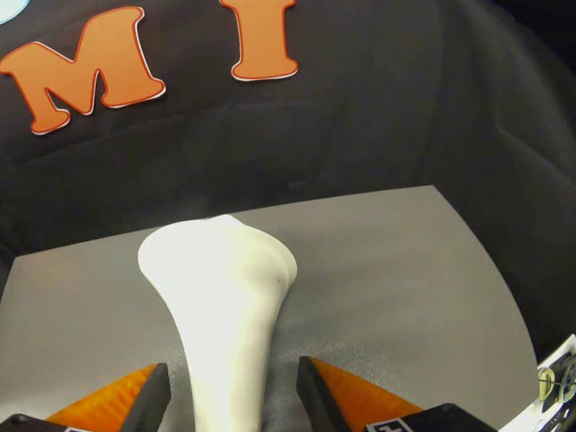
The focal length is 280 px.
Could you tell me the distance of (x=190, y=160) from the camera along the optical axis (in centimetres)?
79.3

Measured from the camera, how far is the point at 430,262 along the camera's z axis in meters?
0.299

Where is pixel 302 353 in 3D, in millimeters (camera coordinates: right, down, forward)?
(18, 132, 214)

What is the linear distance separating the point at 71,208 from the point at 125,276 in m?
0.700

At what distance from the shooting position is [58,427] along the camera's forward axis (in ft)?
0.134

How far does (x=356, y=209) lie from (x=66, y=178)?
80.1cm

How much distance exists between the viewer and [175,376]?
0.186 m

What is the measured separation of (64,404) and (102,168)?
74.1 cm

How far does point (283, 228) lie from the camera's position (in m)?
0.333

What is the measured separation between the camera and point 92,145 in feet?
2.046

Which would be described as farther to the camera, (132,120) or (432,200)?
(132,120)

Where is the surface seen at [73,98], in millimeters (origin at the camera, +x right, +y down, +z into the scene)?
(-506, -379, 505)

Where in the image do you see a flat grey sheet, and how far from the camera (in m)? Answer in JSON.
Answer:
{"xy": [403, 298], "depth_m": 0.262}

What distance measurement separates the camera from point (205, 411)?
0.132 meters

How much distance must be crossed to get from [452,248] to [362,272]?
14.1cm

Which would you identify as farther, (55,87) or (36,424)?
(55,87)

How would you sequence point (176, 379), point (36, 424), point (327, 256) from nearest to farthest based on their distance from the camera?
point (36, 424), point (176, 379), point (327, 256)

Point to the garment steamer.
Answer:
[222,348]

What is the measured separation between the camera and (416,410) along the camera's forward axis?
79mm
